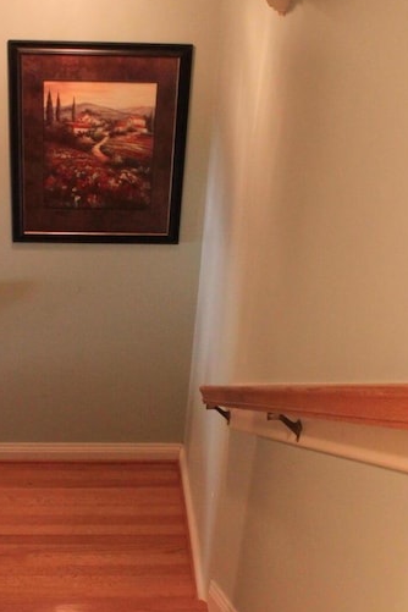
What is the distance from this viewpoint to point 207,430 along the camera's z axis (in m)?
3.36

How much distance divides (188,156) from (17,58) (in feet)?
2.95

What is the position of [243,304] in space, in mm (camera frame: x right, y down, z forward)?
(131, -2, 2510)

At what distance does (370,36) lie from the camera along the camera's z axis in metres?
1.40

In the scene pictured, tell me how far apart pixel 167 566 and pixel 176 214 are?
5.65 feet

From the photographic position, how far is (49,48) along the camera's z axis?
3273 mm

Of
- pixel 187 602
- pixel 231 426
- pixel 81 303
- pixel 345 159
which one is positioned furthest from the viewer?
pixel 81 303

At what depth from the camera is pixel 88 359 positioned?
4.00 meters

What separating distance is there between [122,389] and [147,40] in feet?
6.03

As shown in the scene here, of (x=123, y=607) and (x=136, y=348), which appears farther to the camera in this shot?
(x=136, y=348)

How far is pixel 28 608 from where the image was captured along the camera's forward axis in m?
2.97

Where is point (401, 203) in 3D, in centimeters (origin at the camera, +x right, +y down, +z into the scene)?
(32, -17, 125)

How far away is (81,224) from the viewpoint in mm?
3650

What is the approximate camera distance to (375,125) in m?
1.37

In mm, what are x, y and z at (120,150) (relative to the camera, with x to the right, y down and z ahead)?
(-400, -732, 3510)

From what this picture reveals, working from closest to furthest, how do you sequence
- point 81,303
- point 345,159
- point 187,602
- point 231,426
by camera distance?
point 345,159 < point 231,426 < point 187,602 < point 81,303

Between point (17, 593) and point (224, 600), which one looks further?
point (17, 593)

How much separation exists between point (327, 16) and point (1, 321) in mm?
2637

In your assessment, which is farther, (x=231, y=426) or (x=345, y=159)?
(x=231, y=426)

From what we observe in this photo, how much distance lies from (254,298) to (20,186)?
1669 millimetres

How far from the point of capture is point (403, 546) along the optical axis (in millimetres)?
1201

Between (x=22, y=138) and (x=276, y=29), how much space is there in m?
1.64

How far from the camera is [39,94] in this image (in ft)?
11.0
